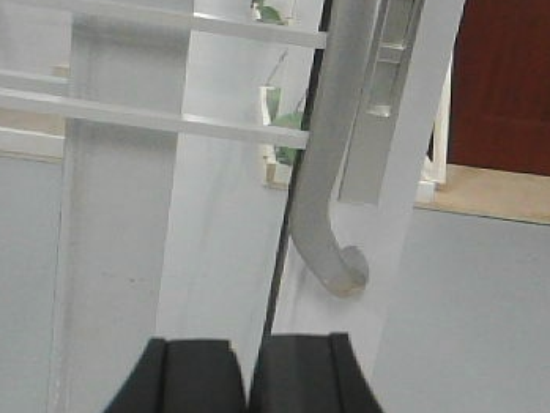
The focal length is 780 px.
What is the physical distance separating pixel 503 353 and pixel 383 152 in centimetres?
165.4

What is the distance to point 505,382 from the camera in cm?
189.2

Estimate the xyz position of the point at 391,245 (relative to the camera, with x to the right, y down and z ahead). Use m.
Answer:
(0.077, 0.026, 0.522)

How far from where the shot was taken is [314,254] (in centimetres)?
48.7

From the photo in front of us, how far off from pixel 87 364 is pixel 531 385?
1546 mm

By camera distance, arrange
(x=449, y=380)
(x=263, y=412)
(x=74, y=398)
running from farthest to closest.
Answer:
(x=449, y=380) > (x=74, y=398) > (x=263, y=412)

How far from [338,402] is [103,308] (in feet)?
1.59

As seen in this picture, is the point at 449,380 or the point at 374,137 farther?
the point at 449,380

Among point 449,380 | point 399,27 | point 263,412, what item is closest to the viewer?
point 263,412

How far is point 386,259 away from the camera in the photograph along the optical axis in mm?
528

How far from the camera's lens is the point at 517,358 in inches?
78.96

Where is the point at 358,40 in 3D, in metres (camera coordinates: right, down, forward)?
(0.046, -0.092, 0.431)

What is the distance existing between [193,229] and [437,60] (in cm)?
19.6

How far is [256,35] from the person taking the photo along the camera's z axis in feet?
1.57

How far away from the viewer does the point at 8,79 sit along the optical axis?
49.0 cm

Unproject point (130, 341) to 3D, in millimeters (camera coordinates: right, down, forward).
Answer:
(-107, 99, 572)

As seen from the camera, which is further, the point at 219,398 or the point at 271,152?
the point at 271,152

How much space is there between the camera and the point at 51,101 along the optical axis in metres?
0.49

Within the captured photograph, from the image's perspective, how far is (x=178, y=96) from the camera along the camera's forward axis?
1.641ft

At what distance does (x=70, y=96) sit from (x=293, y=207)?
6.32 inches

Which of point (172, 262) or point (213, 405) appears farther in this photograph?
point (172, 262)

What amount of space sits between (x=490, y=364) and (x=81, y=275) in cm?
158.9

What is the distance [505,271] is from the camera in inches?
98.89
